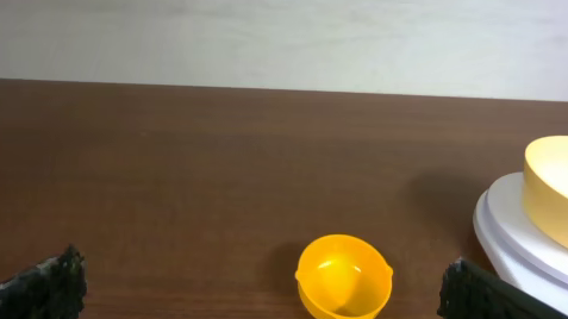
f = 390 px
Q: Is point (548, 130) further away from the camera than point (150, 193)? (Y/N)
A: Y.
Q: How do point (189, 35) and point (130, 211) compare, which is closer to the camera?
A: Point (130, 211).
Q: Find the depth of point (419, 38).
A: 576 millimetres.
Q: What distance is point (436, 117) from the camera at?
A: 558 millimetres.
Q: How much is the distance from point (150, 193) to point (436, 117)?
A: 403 millimetres.
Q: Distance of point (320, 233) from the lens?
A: 351 millimetres.
